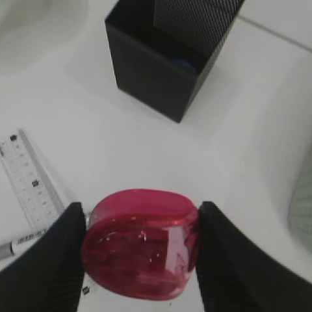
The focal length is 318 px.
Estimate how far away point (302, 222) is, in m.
0.251
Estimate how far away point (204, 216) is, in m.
0.103
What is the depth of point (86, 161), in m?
0.300
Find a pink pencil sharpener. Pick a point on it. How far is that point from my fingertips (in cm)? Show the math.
Where the fingertips would meet: at (139, 210), depth ≈ 12.1 cm
Pink pencil sharpener: at (142, 241), depth ≈ 10.0 cm
Forward = object depth - fingertip depth = 10.0 - 12.1 = -2.1 cm
Right of the fingertips ≈ 0.1 cm
Down from the fingertips ≈ 0.6 cm
Total distance = √(forward² + right² + down²) = √((-2.1)² + 0.1² + 0.6²) = 2.2 cm
